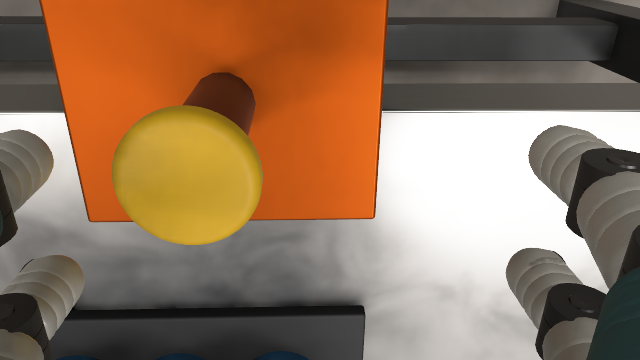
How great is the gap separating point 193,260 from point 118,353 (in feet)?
0.25

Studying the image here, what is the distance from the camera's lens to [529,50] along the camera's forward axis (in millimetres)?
837

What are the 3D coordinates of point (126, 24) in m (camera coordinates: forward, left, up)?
(0.203, 0.078, 0.063)

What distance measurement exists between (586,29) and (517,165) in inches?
27.49

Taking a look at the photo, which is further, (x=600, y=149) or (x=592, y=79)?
(x=592, y=79)

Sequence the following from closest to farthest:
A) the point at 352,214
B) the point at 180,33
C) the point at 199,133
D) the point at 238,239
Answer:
the point at 199,133 < the point at 180,33 < the point at 352,214 < the point at 238,239

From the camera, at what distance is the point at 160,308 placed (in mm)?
294

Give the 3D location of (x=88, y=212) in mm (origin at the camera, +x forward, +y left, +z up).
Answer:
(240, 111, -16)

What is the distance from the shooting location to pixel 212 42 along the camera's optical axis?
208mm

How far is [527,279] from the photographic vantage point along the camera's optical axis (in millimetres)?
134

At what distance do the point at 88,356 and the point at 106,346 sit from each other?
0.01m

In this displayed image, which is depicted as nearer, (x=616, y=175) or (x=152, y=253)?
(x=616, y=175)

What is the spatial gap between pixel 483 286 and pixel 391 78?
0.83m

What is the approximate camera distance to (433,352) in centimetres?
31.7

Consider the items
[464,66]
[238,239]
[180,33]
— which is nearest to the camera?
[180,33]

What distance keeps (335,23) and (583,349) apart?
150 mm

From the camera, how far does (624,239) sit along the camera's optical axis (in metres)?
0.08

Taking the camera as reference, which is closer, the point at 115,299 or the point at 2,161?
the point at 2,161

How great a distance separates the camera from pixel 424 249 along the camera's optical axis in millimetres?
283

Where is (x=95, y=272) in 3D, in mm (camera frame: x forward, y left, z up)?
(282, 126, -52)

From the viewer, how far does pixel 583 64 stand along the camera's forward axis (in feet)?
3.53

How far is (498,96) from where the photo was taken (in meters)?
0.27

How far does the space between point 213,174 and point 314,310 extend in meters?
0.17
